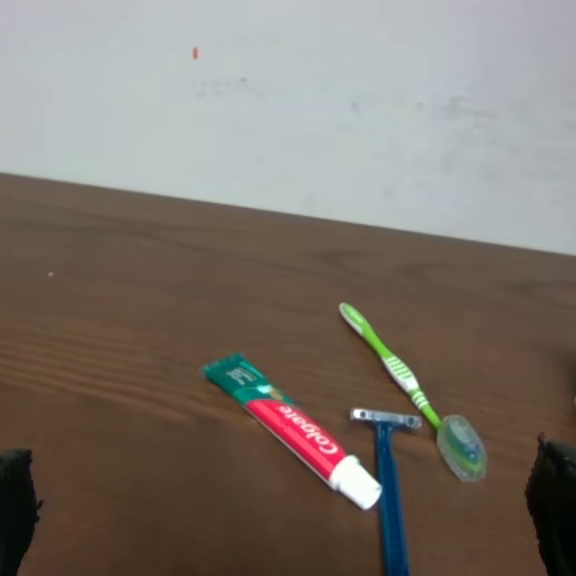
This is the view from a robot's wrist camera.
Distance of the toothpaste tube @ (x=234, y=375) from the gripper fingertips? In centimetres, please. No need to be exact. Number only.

26

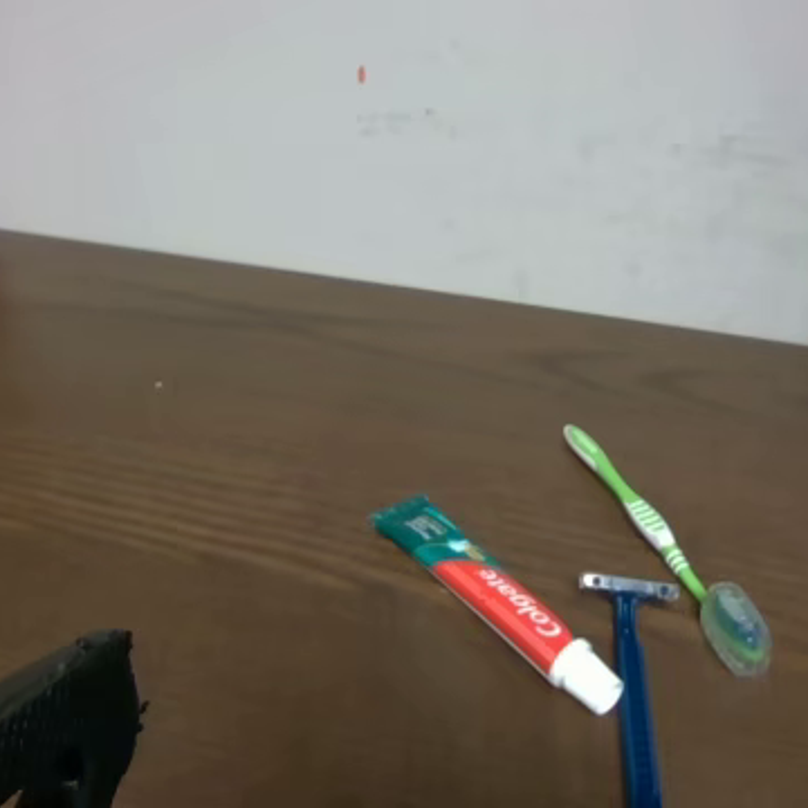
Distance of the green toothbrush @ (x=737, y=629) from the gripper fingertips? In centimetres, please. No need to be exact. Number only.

25

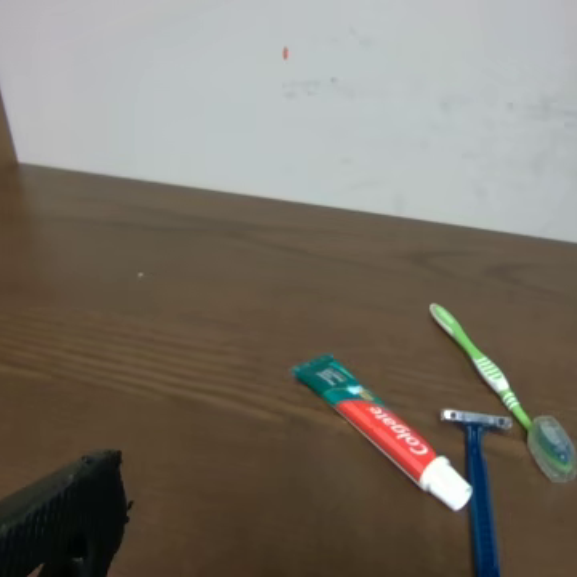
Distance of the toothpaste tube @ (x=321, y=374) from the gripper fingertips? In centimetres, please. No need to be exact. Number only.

26

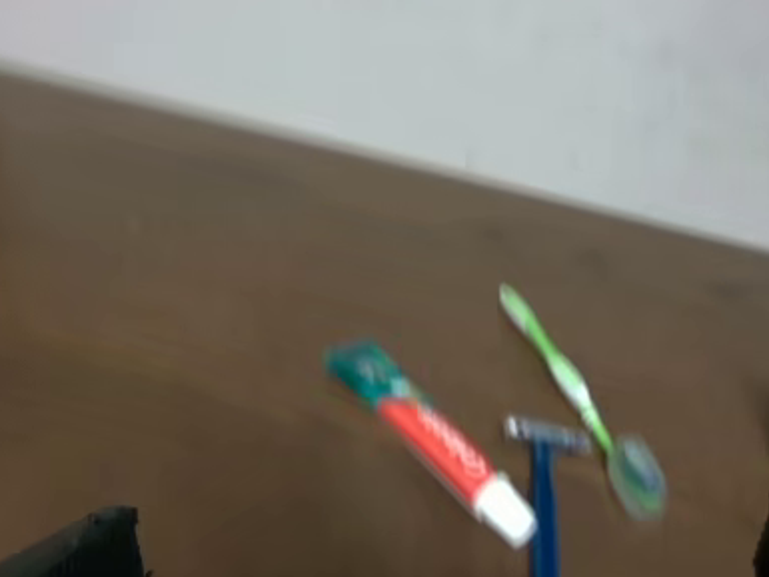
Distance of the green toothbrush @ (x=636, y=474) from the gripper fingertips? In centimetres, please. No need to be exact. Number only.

24

